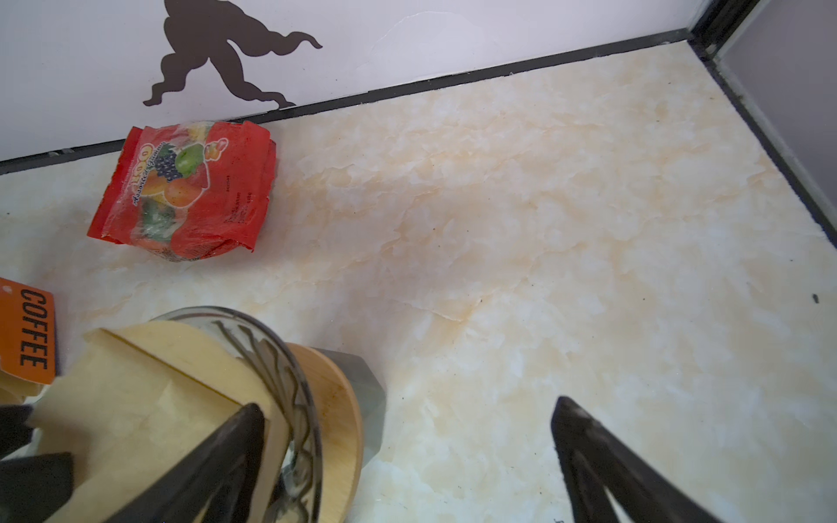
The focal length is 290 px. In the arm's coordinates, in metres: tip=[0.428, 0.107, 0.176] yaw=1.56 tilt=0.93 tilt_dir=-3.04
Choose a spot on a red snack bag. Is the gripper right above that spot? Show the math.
Red snack bag: pixel (187, 193)
Going straight down, the gripper lands at: (433, 406)
Gap right in the image ≈ -0.239 m
Gap up in the image ≈ 0.184 m
Image right, in the arm's axes = (cos(yaw), sin(yaw)) = (cos(1.56), sin(1.56)) = (0.011, 1.000)
Image up, in the arm's axes = (-sin(yaw), cos(yaw)) = (-1.000, 0.011)
Move = gap right × image right + gap up × image up = -0.239 × (0.011, 1.000) + 0.184 × (-1.000, 0.011) = (-0.187, -0.237) m
Goal = tip + move = (0.428, 0.107) + (-0.187, -0.237) = (0.241, -0.130) m
Length of the move = √((-0.187)² + (-0.237)²) = 0.302 m
Lined up (within 0.02 m)? 0.302 ≥ 0.02, so no
